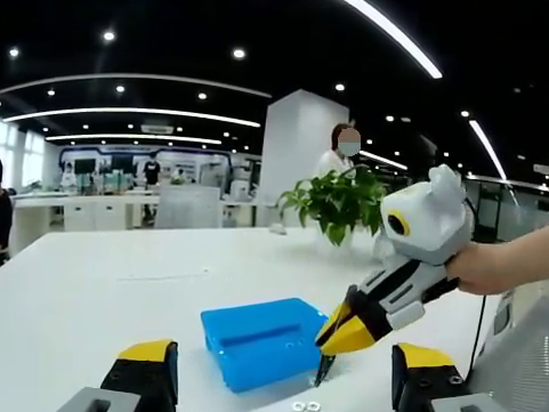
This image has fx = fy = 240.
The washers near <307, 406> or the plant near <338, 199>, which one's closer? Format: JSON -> {"value": "washers"}
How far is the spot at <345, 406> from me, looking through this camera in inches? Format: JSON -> {"value_in": 7.6}
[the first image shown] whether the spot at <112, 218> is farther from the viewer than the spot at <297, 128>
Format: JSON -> {"value": false}
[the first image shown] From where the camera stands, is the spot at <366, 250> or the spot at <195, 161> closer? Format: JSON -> {"value": "spot at <366, 250>"}
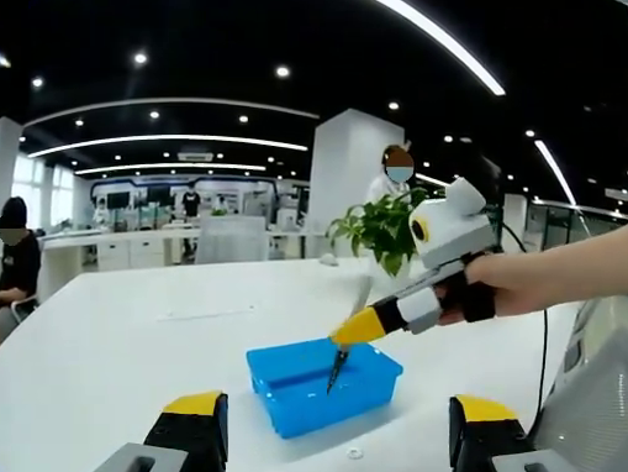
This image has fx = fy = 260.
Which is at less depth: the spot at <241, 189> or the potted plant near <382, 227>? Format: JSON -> {"value": "potted plant near <382, 227>"}
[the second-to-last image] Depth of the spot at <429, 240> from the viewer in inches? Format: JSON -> {"value_in": 6.7}
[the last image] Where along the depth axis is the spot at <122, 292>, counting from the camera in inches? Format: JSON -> {"value_in": 25.0}
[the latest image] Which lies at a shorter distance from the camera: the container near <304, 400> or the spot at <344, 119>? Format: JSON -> {"value": "container near <304, 400>"}
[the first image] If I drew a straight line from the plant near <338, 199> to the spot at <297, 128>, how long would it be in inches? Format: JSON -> {"value_in": 109.4}
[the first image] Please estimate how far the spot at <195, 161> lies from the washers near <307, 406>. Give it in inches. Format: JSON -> {"value_in": 199.0}
